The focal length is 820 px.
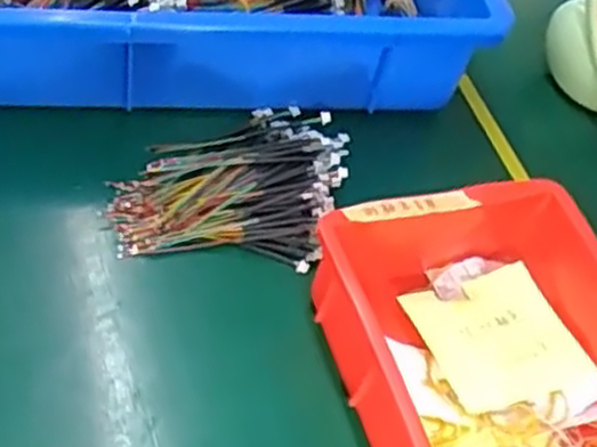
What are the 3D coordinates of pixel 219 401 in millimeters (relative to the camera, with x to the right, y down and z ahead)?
(-38, 86, 396)

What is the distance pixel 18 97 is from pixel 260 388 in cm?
23.2

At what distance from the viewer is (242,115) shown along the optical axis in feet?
1.708

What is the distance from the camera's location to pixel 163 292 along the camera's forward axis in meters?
0.434

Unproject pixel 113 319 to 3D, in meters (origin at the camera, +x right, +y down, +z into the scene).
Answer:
(-0.095, 0.050, 0.413)

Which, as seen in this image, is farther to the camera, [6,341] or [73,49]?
[73,49]

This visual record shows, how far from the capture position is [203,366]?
16.01 inches

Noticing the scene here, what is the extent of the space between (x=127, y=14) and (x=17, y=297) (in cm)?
16.7

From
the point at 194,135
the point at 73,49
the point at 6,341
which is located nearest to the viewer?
the point at 6,341

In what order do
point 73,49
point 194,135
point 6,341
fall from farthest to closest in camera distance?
point 194,135 > point 73,49 > point 6,341

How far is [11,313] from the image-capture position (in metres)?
0.399

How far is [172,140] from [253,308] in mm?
127

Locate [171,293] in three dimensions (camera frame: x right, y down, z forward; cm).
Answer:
(-6.8, 3.8, 43.4)

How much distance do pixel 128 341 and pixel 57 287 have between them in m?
0.047

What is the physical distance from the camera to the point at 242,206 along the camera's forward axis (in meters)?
0.464

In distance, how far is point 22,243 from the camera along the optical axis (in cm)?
43.2

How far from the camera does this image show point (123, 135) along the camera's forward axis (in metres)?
0.490

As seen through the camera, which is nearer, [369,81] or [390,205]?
[390,205]

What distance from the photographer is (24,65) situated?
45.6cm

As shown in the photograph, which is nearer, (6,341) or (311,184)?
(6,341)

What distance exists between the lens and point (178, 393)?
0.396m

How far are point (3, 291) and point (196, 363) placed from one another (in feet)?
0.348

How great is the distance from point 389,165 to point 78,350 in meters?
0.213
